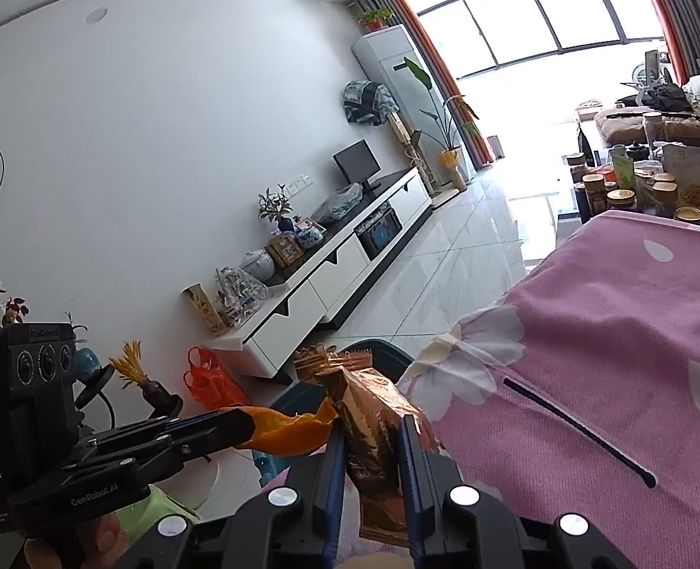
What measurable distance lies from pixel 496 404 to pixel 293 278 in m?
1.696

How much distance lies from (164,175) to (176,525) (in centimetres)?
207.4

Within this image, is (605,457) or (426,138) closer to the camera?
(605,457)

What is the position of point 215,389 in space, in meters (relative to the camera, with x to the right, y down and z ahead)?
(-0.627, 0.462, 1.527)

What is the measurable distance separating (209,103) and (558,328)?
2366 mm

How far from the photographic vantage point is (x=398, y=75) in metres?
2.908

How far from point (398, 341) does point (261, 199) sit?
1.240 meters

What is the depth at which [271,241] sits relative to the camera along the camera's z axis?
205.8cm

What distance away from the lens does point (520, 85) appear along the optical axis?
3.762 meters

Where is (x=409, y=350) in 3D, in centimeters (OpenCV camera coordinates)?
(26.0, 28.5, 153.5)

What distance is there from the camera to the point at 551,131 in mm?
3531

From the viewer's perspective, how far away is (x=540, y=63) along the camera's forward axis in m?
3.482

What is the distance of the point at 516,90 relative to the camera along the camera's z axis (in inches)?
150.04

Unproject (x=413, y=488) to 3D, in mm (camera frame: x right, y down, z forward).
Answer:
(15, 49, 76)

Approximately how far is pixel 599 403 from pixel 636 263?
0.150 metres

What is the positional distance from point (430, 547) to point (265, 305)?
1.792 m

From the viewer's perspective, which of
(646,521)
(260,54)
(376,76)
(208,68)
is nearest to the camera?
(646,521)

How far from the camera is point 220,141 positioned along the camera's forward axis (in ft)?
6.632

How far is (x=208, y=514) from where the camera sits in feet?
4.029

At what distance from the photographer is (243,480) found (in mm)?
1316

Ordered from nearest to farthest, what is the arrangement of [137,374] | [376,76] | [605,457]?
[605,457] < [137,374] < [376,76]

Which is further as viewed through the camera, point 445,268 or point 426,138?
point 426,138

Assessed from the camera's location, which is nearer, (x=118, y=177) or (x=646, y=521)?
(x=646, y=521)
